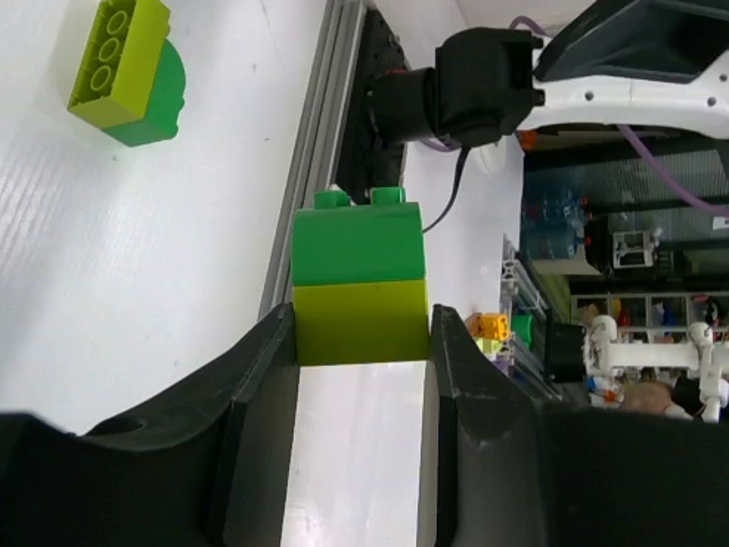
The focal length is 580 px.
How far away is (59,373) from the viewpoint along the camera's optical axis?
0.27 metres

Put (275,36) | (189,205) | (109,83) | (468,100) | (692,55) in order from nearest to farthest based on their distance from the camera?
(692,55) → (109,83) → (189,205) → (275,36) → (468,100)

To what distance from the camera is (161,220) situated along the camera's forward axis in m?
0.32

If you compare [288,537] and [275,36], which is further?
[275,36]

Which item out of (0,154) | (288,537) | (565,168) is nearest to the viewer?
(288,537)

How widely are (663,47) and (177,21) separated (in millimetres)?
269

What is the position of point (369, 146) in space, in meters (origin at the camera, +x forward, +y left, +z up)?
(0.515, -0.005, 0.113)

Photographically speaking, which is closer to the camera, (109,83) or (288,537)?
(288,537)

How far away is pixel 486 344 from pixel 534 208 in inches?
147.90

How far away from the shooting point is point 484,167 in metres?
0.87

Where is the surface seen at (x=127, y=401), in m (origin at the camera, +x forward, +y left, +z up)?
(0.297, 0.121, -0.065)

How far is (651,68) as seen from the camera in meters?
0.18

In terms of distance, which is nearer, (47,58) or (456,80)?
(47,58)

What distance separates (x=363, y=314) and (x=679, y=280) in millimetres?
5788

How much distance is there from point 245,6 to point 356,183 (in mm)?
165

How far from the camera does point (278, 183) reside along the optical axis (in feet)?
1.37

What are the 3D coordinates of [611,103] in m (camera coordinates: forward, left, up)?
(0.451, -0.196, 0.134)

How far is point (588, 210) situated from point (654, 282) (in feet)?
4.16

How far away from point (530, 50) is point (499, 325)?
400mm

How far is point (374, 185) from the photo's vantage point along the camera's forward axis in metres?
0.52

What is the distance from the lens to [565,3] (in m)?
0.74

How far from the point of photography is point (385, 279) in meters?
0.14

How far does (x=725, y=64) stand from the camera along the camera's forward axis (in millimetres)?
448
